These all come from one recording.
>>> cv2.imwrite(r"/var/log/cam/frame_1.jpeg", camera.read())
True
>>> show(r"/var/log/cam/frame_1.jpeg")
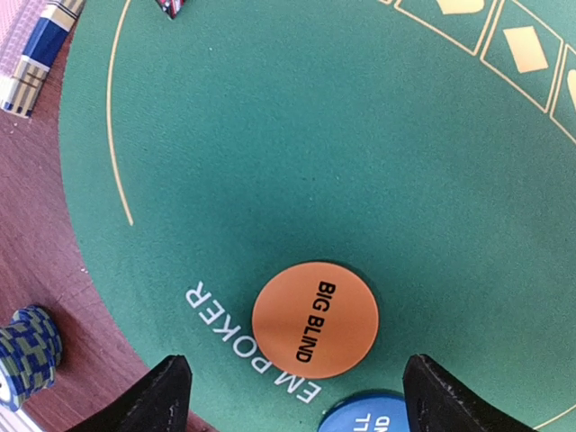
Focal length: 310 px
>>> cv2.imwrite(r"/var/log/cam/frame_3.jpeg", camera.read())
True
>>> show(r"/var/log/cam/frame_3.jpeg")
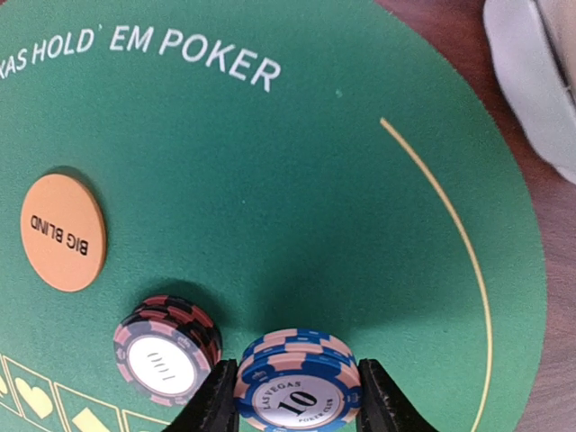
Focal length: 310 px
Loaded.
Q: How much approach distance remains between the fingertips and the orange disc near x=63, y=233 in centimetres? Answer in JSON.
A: {"estimate_cm": 2.6}
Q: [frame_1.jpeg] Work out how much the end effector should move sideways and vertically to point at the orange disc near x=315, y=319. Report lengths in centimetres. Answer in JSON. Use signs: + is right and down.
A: {"right_cm": 0.7, "down_cm": -0.6}
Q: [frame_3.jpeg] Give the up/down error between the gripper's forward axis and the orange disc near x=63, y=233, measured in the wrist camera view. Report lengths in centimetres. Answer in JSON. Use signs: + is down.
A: {"down_cm": -4.0}
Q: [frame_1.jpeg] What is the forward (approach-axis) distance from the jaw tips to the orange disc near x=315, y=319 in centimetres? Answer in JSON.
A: {"estimate_cm": 2.4}
